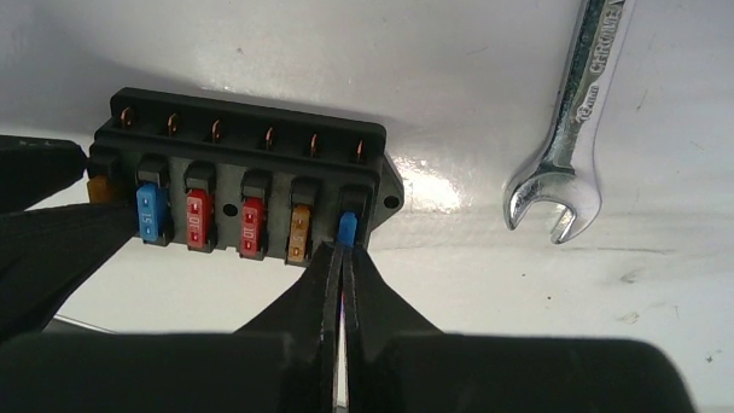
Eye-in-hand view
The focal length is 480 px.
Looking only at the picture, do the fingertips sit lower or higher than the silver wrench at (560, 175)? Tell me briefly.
The fingertips are lower in the picture.

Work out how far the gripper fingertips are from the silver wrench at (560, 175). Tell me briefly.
About 8.5 centimeters.

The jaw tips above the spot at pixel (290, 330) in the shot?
Yes.

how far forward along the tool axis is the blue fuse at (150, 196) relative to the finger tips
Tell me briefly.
Looks like 1.3 centimeters.

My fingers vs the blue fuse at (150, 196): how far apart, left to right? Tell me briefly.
Probably 5.7 centimeters to the left.

